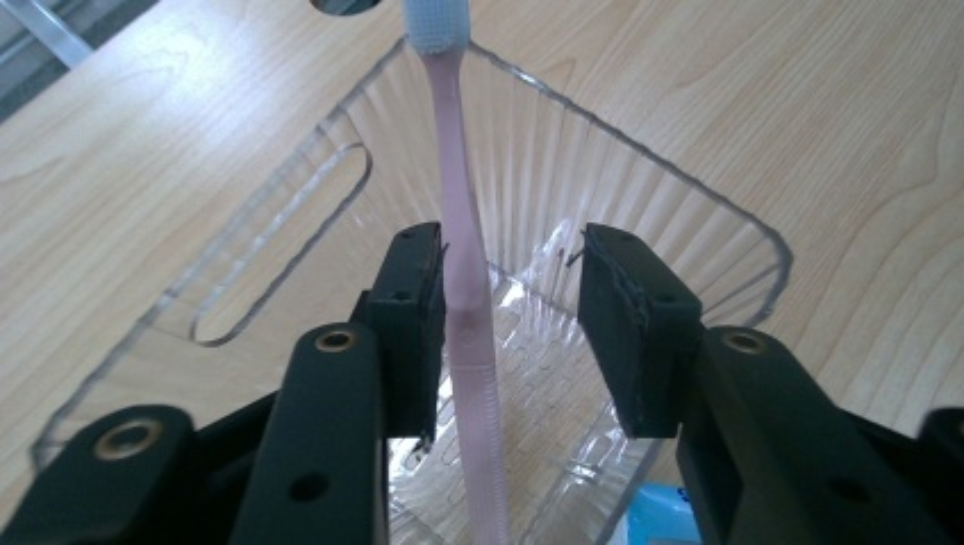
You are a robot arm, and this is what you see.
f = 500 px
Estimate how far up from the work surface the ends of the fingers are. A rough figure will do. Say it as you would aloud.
Ninety-five millimetres
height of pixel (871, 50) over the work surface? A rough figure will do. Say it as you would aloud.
Zero millimetres
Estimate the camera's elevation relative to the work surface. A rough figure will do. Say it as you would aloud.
One hundred ninety-five millimetres
